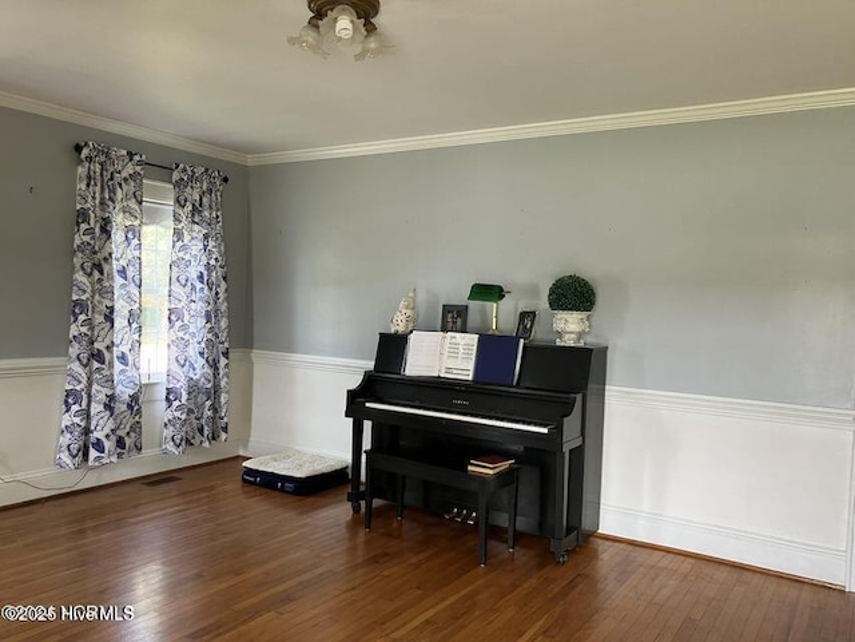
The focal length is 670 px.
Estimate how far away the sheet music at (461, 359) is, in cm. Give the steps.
Endpoints: (461, 332), (455, 379)
Real span ≈ 27.4 cm
Span in pixels = √((461 - 455)² + (379 - 332)²) = 47 px
Depth = focal length · real span / span in pixels = 670 · 27.4 / 47 = 390.6 cm
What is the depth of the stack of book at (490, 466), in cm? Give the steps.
Endpoints: (466, 467), (515, 462)
Real span ≈ 25.4 cm
Span in pixels = √((515 - 466)² + (467 - 462)²) = 49 px
Depth = focal length · real span / span in pixels = 670 · 25.4 / 49 = 347.3 cm
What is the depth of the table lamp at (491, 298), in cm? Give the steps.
Endpoints: (504, 288), (491, 332)
Real span ≈ 27.6 cm
Span in pixels = √((504 - 491)² + (332 - 288)²) = 46 px
Depth = focal length · real span / span in pixels = 670 · 27.6 / 46 = 402.0 cm
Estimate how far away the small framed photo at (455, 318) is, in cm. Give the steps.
Endpoints: (454, 304), (454, 331)
Real span ≈ 17.5 cm
Span in pixels = 331 - 304 = 27 px
Depth = focal length · real span / span in pixels = 670 · 17.5 / 27 = 434.3 cm
